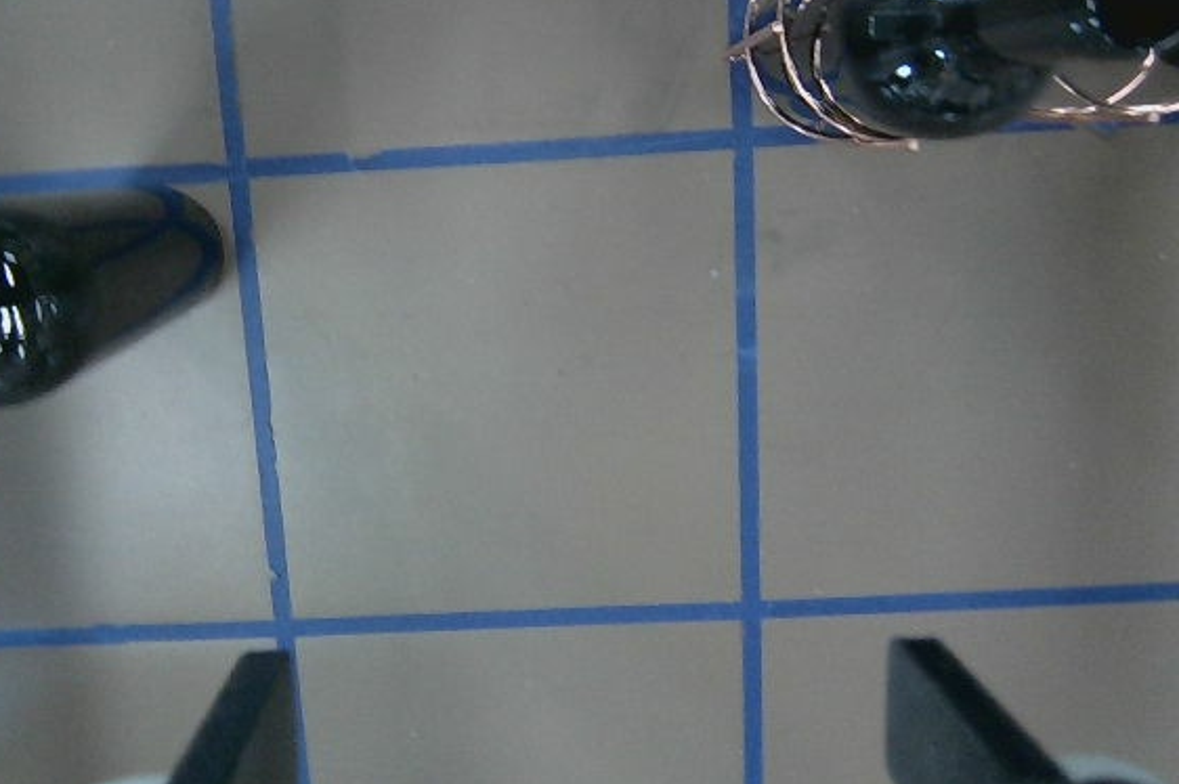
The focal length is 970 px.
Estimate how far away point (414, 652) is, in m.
0.51
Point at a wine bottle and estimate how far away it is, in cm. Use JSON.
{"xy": [1, 296], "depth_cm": 31.5}
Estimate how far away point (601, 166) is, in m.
0.47
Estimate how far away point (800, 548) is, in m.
0.49
